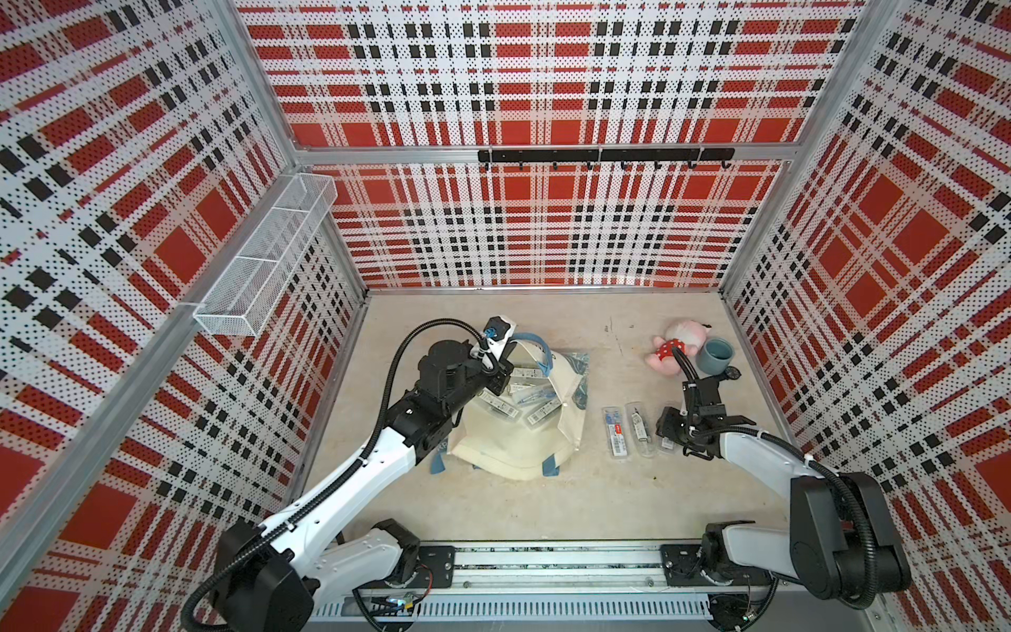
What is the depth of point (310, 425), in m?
1.000
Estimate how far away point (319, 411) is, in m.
1.026
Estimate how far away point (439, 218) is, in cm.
108.7
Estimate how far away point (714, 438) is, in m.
0.650
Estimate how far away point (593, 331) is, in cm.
113.2
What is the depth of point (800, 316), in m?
0.950
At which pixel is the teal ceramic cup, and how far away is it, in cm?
(717, 353), 103.3 cm
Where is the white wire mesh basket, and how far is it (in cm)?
(301, 211), 79.2 cm
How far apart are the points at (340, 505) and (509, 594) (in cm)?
44.9
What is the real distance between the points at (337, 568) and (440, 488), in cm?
34.8
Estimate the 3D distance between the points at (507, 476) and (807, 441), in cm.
72.7
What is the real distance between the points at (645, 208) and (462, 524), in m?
0.911
